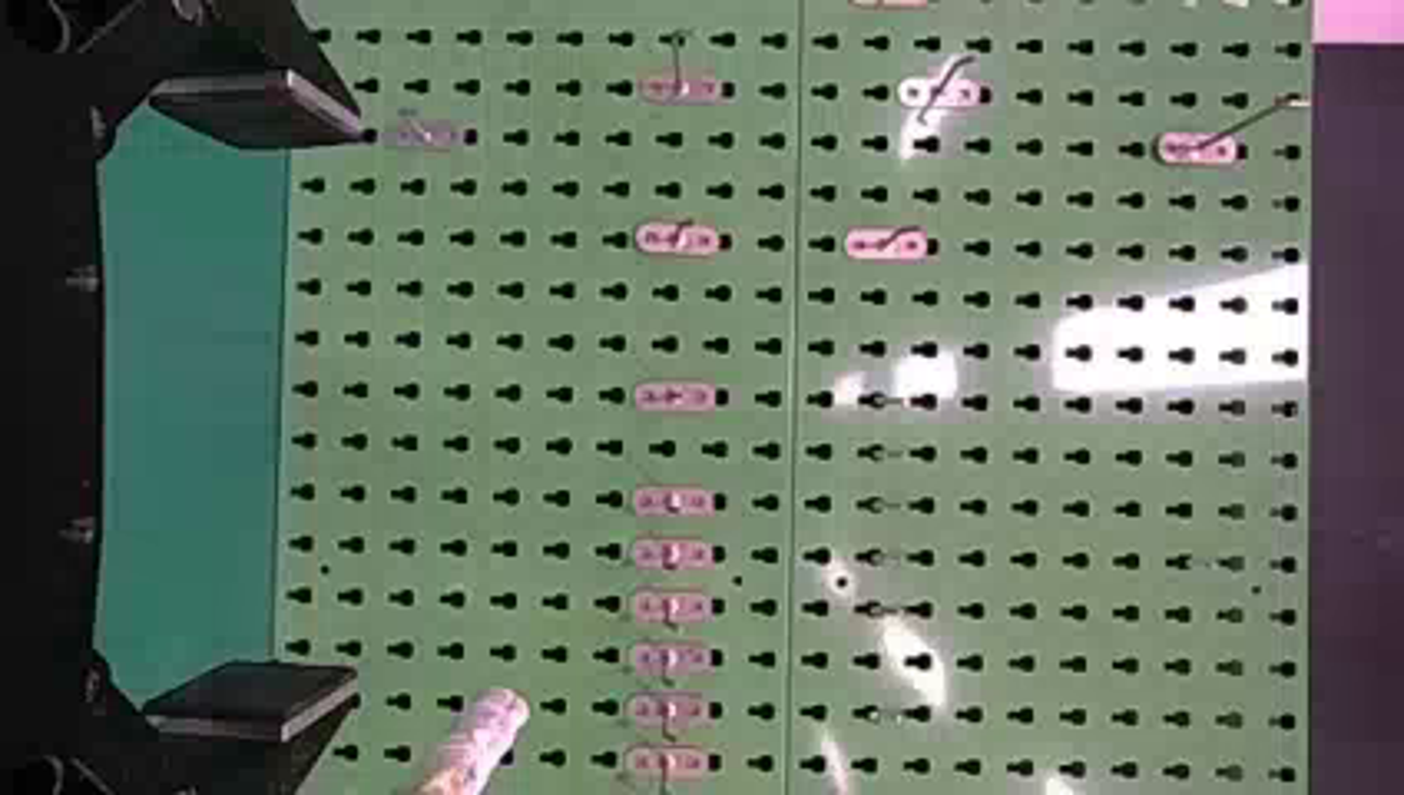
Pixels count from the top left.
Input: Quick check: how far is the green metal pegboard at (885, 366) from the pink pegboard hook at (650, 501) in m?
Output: about 0.261 metres
